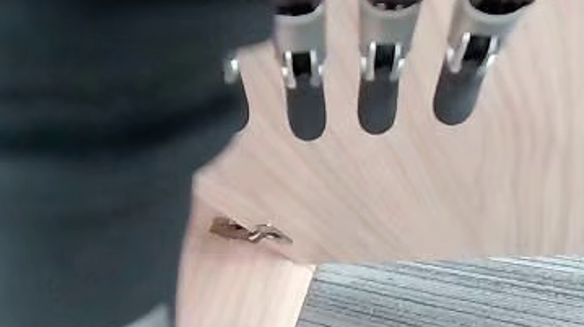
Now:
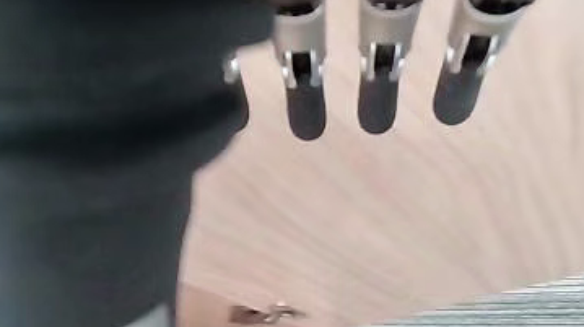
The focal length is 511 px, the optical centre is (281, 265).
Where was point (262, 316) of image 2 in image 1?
[247, 233]
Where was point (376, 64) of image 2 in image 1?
on the gripper
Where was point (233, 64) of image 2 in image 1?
on the gripper
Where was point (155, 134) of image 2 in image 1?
on the gripper
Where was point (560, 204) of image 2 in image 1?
out of view
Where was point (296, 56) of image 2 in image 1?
on the gripper
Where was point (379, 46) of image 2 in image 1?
on the gripper
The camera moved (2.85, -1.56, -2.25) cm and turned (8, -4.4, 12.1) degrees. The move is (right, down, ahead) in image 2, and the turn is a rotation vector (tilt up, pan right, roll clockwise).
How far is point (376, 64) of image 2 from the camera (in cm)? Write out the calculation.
Same point in image 1: it moves with the camera, so can't triangulate
Depth ≈ 16.5 cm
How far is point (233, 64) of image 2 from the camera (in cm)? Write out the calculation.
Same point in image 1: it moves with the camera, so can't triangulate
Depth ≈ 6.9 cm
